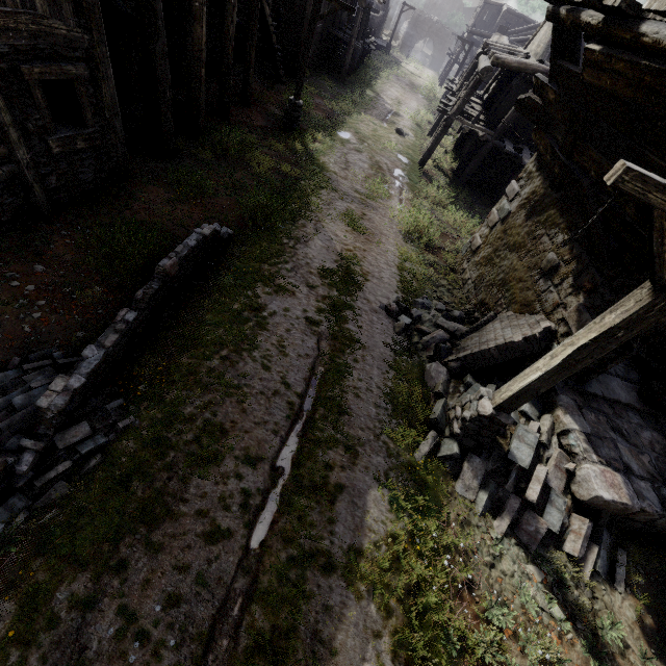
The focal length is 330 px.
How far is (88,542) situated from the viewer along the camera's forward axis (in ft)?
11.4

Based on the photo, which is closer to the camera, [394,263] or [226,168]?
[394,263]

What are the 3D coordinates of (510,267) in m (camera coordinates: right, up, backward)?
(4.59, 1.68, -8.62)

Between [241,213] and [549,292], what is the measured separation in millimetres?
7683

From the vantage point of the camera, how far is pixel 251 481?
4445mm

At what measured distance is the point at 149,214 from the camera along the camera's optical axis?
25.6 ft

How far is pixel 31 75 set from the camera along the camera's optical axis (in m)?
5.45

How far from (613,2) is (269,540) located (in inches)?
323

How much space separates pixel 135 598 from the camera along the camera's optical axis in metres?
3.30

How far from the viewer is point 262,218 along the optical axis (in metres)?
9.46

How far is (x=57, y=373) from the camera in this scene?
4551mm

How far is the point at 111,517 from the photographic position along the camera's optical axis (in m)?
3.69

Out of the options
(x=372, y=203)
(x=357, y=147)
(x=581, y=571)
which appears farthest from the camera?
(x=357, y=147)

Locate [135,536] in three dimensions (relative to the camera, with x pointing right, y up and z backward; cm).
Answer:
(-214, -221, -362)

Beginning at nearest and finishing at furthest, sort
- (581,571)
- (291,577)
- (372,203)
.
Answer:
1. (291,577)
2. (581,571)
3. (372,203)

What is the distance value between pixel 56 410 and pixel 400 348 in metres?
5.87

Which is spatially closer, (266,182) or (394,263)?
(394,263)

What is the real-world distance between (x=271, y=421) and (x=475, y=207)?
1690 centimetres

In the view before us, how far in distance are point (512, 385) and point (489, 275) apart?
203 inches

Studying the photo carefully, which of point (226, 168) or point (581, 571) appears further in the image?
point (226, 168)

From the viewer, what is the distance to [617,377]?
7730mm

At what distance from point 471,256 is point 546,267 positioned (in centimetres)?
364

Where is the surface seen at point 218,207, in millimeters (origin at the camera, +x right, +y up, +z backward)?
(-3105, 3386, -8992)
